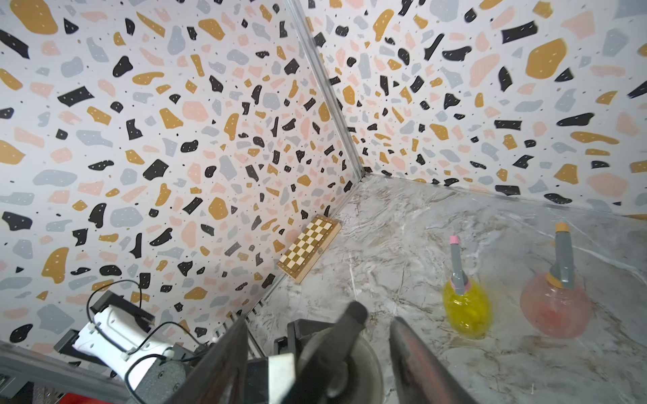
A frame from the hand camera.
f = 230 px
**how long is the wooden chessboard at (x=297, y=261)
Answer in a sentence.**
Lengthwise, the wooden chessboard at (x=297, y=261) comes in at around 0.241 metres.

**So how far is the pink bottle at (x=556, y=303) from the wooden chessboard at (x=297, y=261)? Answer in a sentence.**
Measured in 3D, the distance from the pink bottle at (x=556, y=303) to the wooden chessboard at (x=297, y=261) is 0.614 metres.

